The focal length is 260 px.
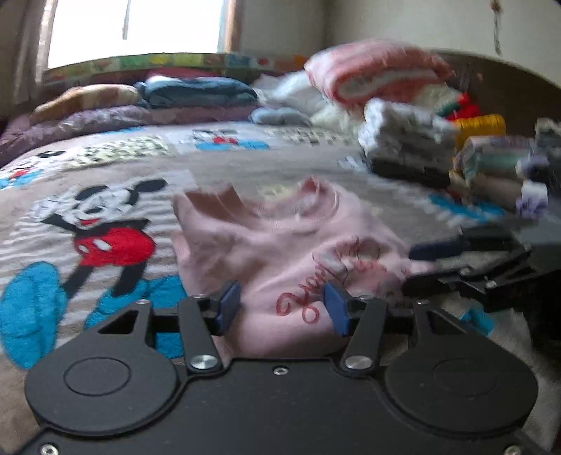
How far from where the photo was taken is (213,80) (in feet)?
3.68

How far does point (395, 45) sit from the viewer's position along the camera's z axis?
0.85 metres

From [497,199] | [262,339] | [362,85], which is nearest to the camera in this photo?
[262,339]

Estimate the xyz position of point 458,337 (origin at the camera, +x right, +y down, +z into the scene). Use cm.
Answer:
(5.3, 3.3, 5.9)

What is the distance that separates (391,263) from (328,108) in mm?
1056

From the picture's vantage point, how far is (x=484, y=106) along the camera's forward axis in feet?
2.71

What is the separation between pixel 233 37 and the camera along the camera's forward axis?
1376 millimetres

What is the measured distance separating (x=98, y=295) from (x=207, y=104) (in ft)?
3.73

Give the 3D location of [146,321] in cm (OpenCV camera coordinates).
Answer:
(-4.4, 3.2, 7.3)

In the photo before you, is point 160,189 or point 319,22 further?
point 319,22

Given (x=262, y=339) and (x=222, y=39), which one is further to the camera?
(x=222, y=39)

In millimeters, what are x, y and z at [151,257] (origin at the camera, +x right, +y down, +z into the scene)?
(-114, 28, 207)

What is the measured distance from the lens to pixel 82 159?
0.50 m

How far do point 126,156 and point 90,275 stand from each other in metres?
0.44

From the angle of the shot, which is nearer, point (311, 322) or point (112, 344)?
point (112, 344)

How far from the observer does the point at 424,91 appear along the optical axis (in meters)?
0.83

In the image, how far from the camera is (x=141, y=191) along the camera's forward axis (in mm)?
328

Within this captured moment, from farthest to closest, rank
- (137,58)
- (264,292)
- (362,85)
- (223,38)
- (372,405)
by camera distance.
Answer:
1. (223,38)
2. (137,58)
3. (362,85)
4. (264,292)
5. (372,405)

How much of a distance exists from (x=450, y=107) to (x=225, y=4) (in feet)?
5.31

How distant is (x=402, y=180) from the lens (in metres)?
0.49

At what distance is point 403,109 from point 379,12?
55.55 inches

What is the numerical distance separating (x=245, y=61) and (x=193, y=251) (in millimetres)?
1699

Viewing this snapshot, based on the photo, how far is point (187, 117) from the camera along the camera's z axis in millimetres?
1027
